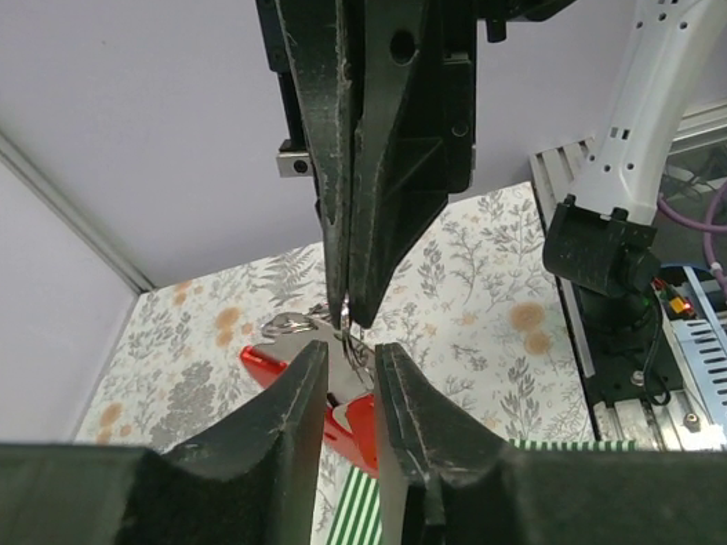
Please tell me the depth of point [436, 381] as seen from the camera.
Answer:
59.1 cm
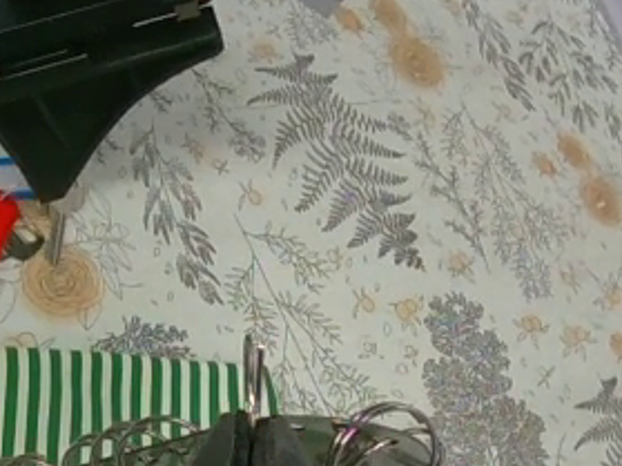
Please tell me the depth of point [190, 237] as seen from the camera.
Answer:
46.2 cm
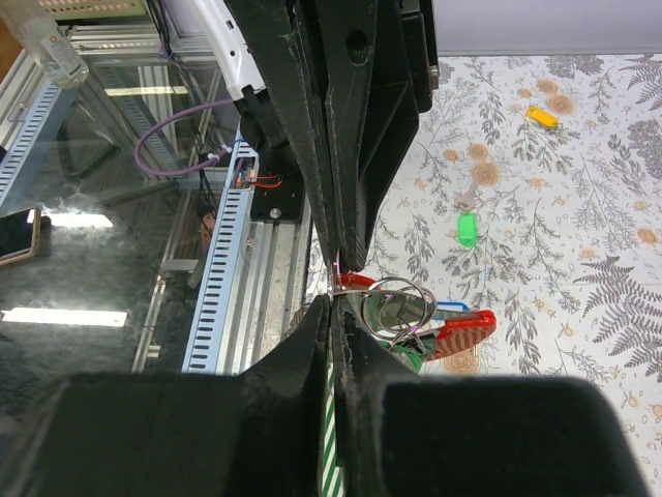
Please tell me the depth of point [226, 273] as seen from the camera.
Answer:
51.5 cm
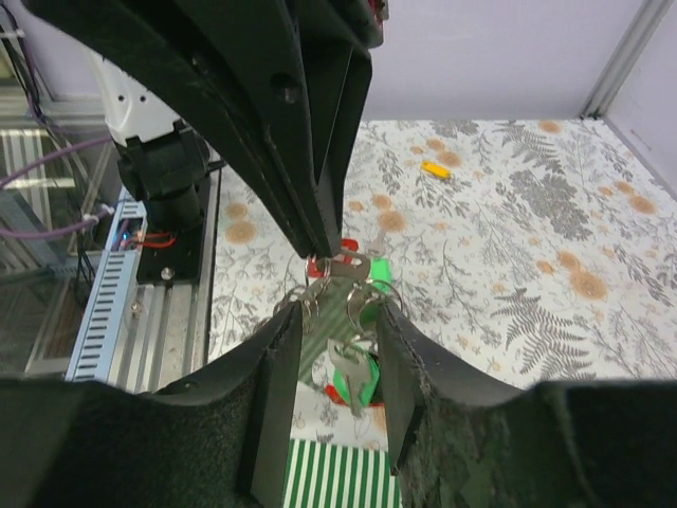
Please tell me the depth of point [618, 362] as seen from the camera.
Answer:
45.8 cm
